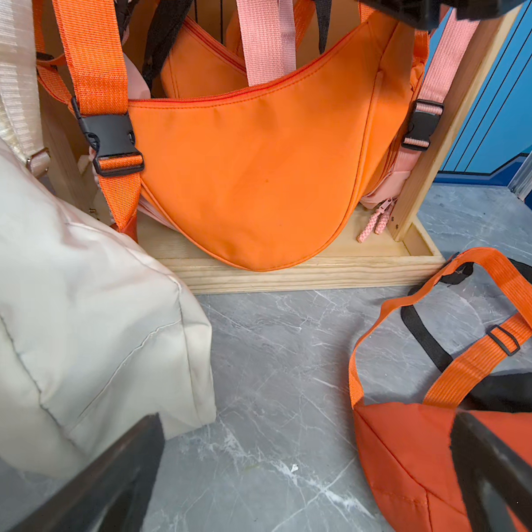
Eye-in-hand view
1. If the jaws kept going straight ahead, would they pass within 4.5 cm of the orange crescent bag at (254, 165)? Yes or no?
No.
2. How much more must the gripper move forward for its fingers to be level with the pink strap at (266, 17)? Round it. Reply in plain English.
To be level with the pink strap at (266, 17), the gripper must still advance 27 cm.
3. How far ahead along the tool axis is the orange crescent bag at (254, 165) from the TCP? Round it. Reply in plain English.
Looking down the gripper's axis, the fingertips are behind the orange crescent bag at (254, 165) by 23 cm.
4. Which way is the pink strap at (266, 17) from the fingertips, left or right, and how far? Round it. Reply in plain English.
The lateral offset of the pink strap at (266, 17) from the gripper fingertips is 4 cm left.
